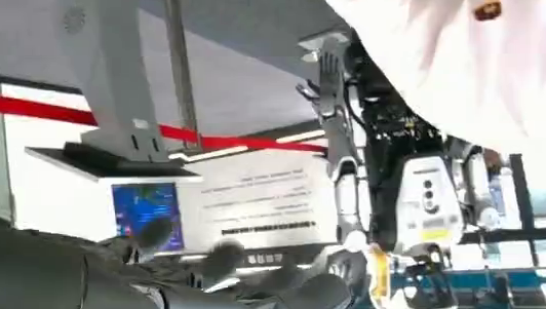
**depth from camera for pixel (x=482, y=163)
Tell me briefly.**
Roughly 1.93 meters from the viewpoint.

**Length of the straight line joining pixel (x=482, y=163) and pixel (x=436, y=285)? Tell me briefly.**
0.54 meters or so.

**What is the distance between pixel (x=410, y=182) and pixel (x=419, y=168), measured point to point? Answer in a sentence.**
That's roughly 0.06 meters.

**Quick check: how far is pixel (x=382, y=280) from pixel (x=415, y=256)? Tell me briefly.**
Approximately 0.17 meters.

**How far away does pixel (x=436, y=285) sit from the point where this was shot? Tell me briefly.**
About 1.85 meters.

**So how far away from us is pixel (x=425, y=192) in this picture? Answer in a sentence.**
It's roughly 1.78 meters from the lens.

